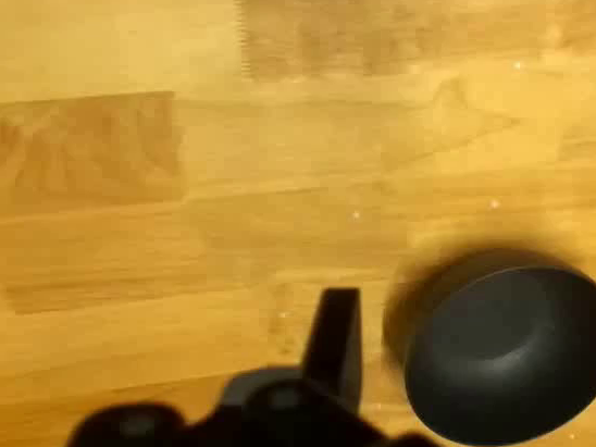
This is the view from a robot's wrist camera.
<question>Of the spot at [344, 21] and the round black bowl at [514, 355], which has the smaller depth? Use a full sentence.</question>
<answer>Between the spot at [344, 21] and the round black bowl at [514, 355], the lens is nearest to the spot at [344, 21].</answer>
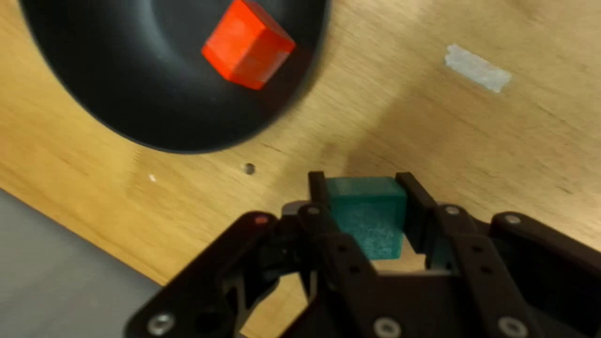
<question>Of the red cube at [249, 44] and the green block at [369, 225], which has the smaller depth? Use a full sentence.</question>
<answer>Between the red cube at [249, 44] and the green block at [369, 225], the lens is nearest to the green block.</answer>
